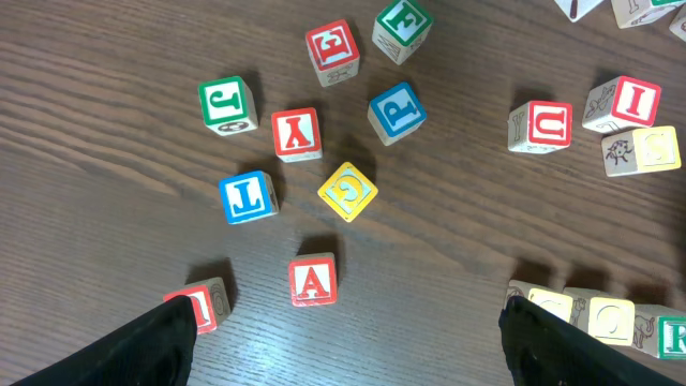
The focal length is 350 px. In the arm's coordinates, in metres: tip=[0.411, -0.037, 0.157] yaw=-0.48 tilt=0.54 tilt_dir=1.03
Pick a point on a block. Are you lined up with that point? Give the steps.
Block: at (397, 114)
Going straight down, the gripper lands at: (336, 260)
Offset right in the picture ≈ 0.039 m
Offset up in the picture ≈ 0.098 m
Picture right, in the arm's axes = (cos(yaw), sin(yaw)) = (cos(-0.48), sin(-0.48)) = (0.887, -0.462)
Picture up, in the arm's axes = (-sin(yaw), cos(yaw)) = (0.462, 0.887)
Move = offset right × picture right + offset up × picture up = 0.039 × (0.887, -0.462) + 0.098 × (0.462, 0.887) = (0.080, 0.069) m
New position = tip + move = (0.411, -0.037) + (0.080, 0.069) = (0.491, 0.032) m
Distance to move = √(0.080² + 0.069²) = 0.106 m
Lined up (within 0.02 m)? 0.106 ≥ 0.02, so no
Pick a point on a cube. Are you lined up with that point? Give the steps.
Cube: at (348, 191)
Going straight down, the gripper lands at: (336, 260)
Offset right in the picture ≈ 0.008 m
Offset up in the picture ≈ 0.046 m
Picture right, in the arm's axes = (cos(yaw), sin(yaw)) = (cos(-0.48), sin(-0.48)) = (0.887, -0.462)
Picture up, in the arm's axes = (-sin(yaw), cos(yaw)) = (0.462, 0.887)
Move = offset right × picture right + offset up × picture up = 0.008 × (0.887, -0.462) + 0.046 × (0.462, 0.887) = (0.028, 0.037) m
New position = tip + move = (0.411, -0.037) + (0.028, 0.037) = (0.439, 0.000) m
Distance to move = √(0.028² + 0.037²) = 0.046 m
Lined up (within 0.02 m)? 0.046 ≥ 0.02, so no
